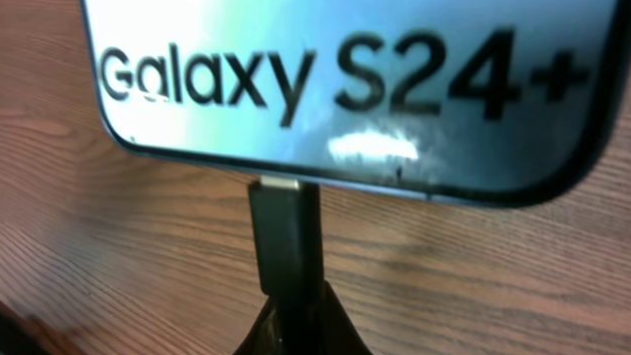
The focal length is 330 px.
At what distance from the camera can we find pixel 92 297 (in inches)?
11.37

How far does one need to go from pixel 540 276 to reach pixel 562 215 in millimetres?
34

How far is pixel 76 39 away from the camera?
1.157 ft

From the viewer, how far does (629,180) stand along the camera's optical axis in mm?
163

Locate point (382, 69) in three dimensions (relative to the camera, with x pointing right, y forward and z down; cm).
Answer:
(0.8, 3.7, -1.2)

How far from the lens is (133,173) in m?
0.290

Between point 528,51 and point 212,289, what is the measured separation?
0.828 feet

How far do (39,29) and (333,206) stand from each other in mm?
428

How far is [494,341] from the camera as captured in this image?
174mm

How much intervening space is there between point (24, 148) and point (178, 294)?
10.81 inches

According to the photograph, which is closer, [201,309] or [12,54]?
[201,309]

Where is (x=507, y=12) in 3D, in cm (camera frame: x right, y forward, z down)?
(1.8, 3.1, -1.6)

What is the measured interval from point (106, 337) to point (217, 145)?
1.031 feet

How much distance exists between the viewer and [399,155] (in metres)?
0.039

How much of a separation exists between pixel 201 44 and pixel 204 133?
1.3 centimetres

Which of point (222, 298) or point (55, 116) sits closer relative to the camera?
point (222, 298)

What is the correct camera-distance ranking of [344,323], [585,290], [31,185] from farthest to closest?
[31,185] > [585,290] > [344,323]

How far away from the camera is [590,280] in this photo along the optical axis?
6.44 inches

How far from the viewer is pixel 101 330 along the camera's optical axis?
27.9 cm

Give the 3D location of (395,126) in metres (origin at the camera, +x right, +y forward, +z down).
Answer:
(0.009, 0.038, -0.006)

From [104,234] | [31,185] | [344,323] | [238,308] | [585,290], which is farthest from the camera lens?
[31,185]

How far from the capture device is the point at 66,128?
336 mm
